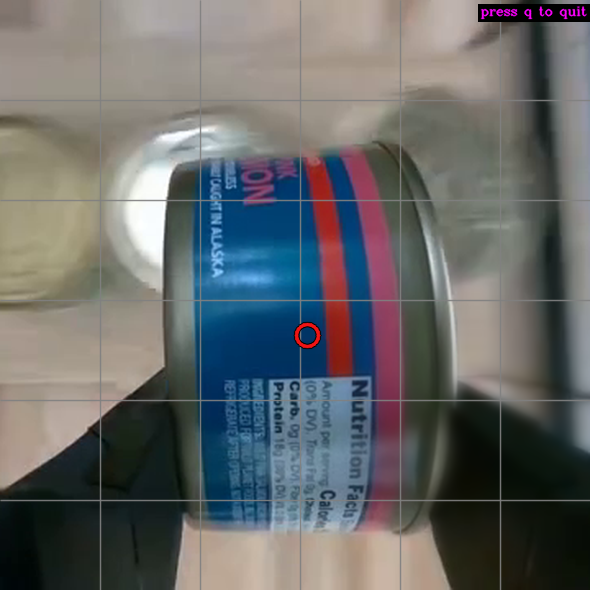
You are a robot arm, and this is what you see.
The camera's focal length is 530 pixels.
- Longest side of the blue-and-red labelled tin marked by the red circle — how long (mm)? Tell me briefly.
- It's 67 millimetres long.
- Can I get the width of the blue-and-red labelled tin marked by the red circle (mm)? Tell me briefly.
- That'd be about 45 millimetres.
